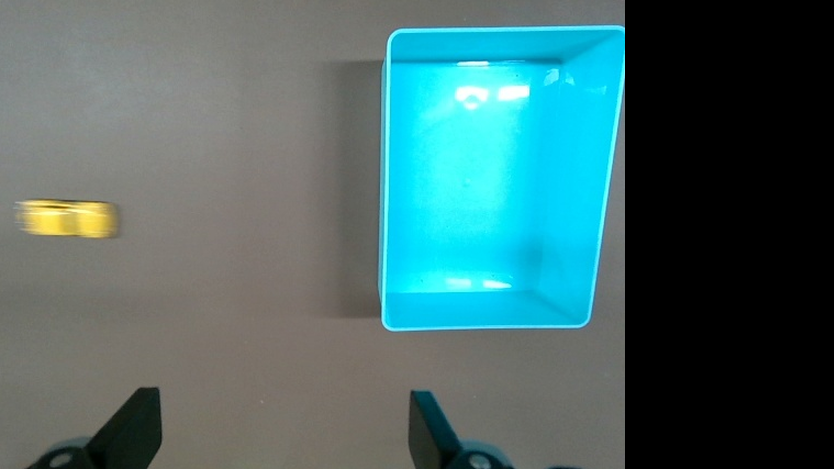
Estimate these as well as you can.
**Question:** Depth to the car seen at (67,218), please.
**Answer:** around 55.8 centimeters

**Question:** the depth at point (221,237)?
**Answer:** around 56.7 centimeters

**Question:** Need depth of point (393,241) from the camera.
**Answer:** around 56.7 centimeters

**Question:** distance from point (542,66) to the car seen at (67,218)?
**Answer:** around 63.3 centimeters

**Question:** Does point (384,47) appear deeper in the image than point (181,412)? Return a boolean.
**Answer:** false

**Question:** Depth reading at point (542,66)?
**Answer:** around 52.2 centimeters

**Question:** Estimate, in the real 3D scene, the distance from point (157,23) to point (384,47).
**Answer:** around 27.5 centimeters

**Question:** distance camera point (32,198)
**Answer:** around 55.9 centimeters

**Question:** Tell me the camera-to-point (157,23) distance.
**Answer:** around 51.5 centimeters

